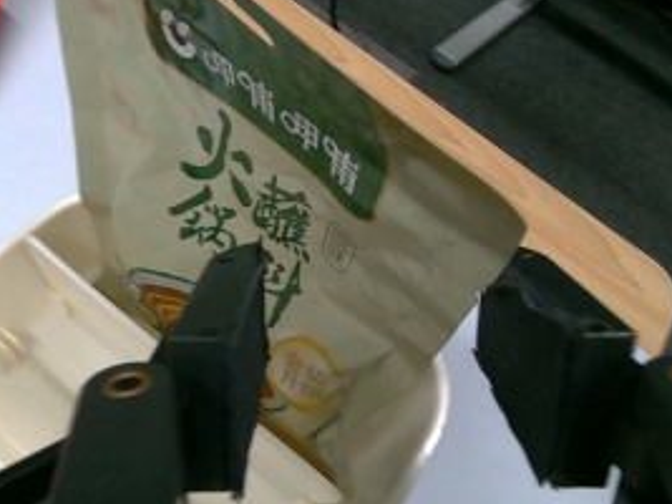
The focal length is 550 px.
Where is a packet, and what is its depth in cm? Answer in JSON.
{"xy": [240, 149], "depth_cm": 13.7}
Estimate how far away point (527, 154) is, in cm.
128.0
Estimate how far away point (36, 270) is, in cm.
19.8
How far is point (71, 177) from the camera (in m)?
0.26
